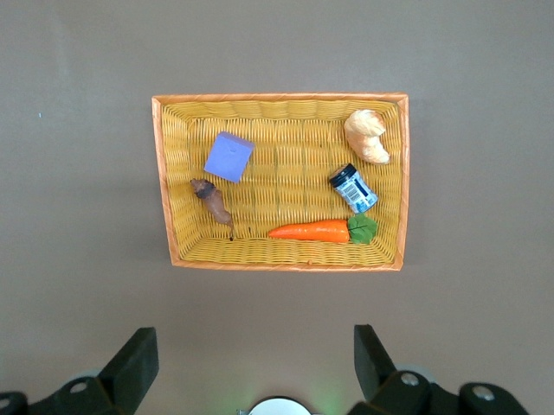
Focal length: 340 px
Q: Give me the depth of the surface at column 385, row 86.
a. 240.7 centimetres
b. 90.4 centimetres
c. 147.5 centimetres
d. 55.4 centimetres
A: d
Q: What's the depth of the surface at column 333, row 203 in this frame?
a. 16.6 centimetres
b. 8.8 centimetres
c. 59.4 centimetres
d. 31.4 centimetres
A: c
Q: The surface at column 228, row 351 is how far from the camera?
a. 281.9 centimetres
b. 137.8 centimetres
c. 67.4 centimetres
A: c
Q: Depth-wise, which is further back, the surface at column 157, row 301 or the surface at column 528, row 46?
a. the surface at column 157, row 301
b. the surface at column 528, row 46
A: a
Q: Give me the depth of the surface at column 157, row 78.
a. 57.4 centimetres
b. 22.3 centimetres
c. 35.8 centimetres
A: a
